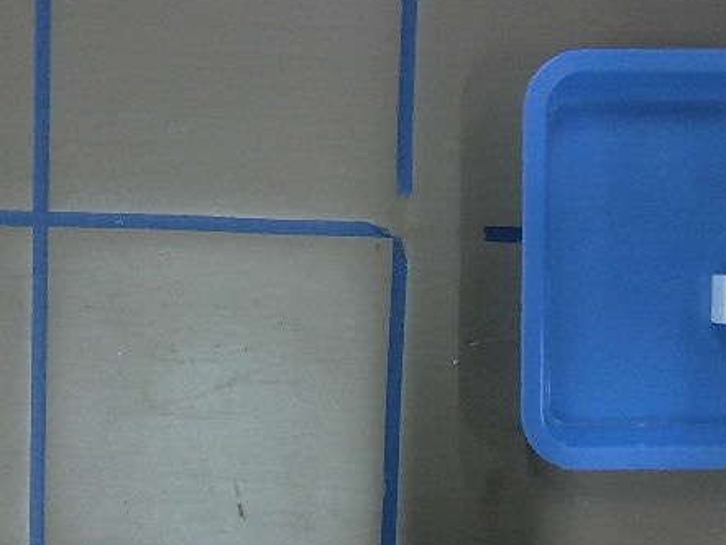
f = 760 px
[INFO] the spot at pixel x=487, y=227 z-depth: 51 centimeters
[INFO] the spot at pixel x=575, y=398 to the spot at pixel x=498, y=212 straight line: 14 centimeters
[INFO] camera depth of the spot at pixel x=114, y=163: 52 centimeters
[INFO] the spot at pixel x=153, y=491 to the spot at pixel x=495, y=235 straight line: 29 centimeters
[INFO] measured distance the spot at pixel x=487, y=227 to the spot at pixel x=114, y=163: 25 centimeters
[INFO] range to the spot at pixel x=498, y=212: 51 centimeters
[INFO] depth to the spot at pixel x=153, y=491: 52 centimeters
